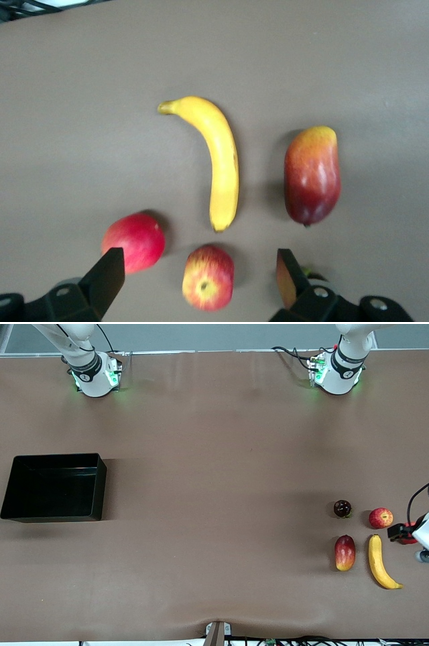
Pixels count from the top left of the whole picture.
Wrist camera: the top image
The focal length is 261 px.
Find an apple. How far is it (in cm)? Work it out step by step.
Position in the image: (208, 276)
Edges: (183, 275), (233, 280)
Size in pixels = sqrt((233 - 183)^2 + (280 - 275)^2) = 50 px
Physical size: about 6.2 cm
Depth = focal length * physical size / size in pixels = 261 * 6.2 / 50 = 32.4 cm
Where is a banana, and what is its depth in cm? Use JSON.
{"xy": [216, 157], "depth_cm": 32.4}
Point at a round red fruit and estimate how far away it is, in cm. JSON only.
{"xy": [133, 240], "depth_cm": 31.6}
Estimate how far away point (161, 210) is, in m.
0.38
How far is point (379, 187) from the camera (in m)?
0.34
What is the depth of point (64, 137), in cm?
38.5
